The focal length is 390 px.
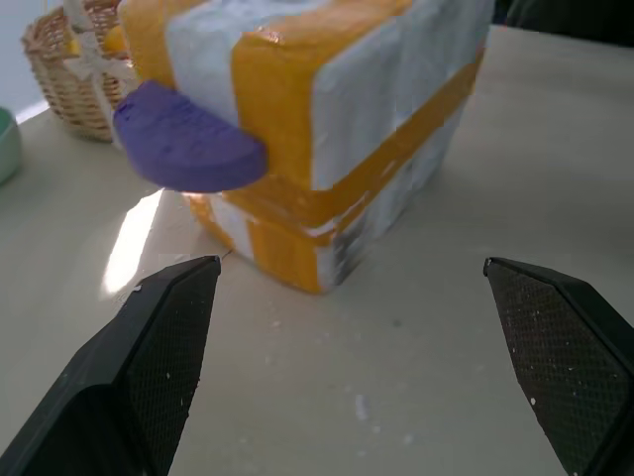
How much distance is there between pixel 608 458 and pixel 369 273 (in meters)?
0.258

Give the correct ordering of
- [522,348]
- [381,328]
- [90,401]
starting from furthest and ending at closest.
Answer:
[381,328]
[522,348]
[90,401]

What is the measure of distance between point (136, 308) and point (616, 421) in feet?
0.266

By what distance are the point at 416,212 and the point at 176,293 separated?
313mm

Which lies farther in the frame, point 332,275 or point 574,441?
point 332,275

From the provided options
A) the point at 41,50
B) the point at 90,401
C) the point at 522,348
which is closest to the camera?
the point at 90,401

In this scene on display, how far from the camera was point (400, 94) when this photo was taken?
0.761ft

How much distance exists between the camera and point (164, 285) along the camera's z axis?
7.6cm

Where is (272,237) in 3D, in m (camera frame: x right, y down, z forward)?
(-0.032, -0.002, 0.278)

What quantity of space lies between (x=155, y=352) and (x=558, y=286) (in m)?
0.075

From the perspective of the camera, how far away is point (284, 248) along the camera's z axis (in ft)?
0.913

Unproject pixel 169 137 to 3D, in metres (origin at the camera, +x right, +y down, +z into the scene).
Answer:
(-0.079, -0.055, 0.207)

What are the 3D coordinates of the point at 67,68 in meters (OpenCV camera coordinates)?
(-0.261, -0.178, 0.402)

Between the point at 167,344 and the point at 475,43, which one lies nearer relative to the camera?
the point at 167,344

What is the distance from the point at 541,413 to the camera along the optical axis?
0.259ft

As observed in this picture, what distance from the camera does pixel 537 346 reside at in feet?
0.266

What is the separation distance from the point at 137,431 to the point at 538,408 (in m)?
0.077

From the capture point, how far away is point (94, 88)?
0.416 m

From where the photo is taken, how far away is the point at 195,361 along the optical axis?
0.270ft

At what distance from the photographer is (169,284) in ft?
0.250

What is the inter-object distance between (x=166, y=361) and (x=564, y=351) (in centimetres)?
7.3

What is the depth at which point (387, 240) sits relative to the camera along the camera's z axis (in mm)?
343

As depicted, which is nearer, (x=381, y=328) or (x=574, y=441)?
(x=574, y=441)
